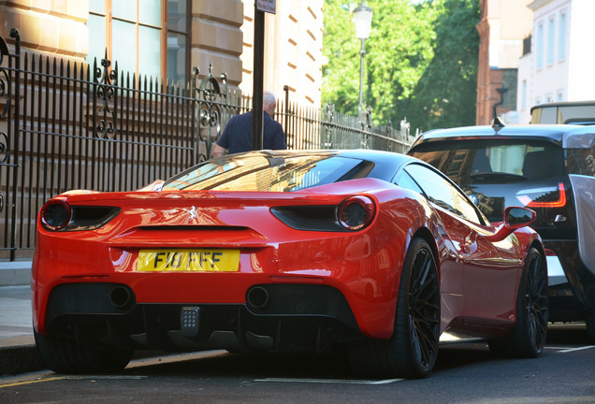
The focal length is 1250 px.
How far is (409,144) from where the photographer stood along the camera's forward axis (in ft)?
88.3

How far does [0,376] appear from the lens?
6.95 meters

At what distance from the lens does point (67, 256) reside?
643cm

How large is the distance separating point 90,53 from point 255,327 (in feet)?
35.1

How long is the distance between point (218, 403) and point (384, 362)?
1.22 m

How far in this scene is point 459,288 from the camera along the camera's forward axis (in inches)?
294

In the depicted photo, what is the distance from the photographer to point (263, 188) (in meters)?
6.58

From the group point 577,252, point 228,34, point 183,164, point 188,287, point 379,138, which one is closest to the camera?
point 188,287

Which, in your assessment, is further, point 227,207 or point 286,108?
point 286,108

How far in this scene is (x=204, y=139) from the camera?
15.4 meters

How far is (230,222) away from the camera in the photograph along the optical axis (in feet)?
20.4

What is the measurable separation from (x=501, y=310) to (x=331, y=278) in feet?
7.72

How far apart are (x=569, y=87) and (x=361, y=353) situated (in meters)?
56.2

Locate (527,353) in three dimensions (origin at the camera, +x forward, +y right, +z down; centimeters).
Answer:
(841, 155, 103)

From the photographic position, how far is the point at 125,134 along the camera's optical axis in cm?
1417

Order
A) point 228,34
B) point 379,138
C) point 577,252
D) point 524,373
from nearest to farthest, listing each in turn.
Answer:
point 524,373
point 577,252
point 228,34
point 379,138

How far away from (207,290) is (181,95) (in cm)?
877

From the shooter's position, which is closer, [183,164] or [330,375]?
[330,375]

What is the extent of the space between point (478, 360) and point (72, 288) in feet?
9.94

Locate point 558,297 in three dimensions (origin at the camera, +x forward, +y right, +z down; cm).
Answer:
(954, 199, 73)

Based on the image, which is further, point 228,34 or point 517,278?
point 228,34

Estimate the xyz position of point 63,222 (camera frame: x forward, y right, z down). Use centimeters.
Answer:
(654, -123, 11)

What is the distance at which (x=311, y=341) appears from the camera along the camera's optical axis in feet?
20.7
